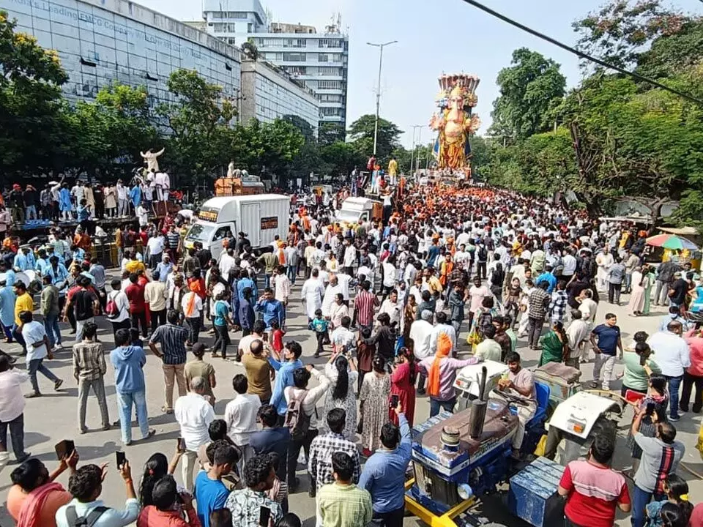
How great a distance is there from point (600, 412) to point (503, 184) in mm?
36497

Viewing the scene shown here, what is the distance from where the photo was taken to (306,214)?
19.4m

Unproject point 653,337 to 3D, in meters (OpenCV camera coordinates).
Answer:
(4.13, 1.02, 6.63)

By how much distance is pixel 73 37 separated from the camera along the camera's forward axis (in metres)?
32.3

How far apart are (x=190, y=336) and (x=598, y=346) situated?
697 centimetres

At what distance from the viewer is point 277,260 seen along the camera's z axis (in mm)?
11847

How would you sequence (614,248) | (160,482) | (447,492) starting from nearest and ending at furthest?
1. (160,482)
2. (447,492)
3. (614,248)

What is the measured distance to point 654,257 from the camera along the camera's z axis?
58.1ft

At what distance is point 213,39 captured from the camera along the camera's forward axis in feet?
153

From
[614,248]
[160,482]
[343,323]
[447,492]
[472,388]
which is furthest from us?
[614,248]

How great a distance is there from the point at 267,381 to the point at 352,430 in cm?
117

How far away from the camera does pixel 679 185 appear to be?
19.9 m

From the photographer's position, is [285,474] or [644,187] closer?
[285,474]

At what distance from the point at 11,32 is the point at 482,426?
2243cm

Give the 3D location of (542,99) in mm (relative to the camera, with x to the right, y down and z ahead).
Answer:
(17590, -15094, 44836)

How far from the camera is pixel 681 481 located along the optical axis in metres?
3.68

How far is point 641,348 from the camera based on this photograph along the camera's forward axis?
6.01 meters

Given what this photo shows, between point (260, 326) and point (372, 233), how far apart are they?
10026 millimetres

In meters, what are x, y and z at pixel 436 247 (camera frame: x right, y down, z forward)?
(2.34, -0.45, 13.48)

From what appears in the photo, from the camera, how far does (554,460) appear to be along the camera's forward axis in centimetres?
525

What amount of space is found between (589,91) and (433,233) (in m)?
17.5

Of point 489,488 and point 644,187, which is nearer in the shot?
point 489,488

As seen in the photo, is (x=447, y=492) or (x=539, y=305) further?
(x=539, y=305)
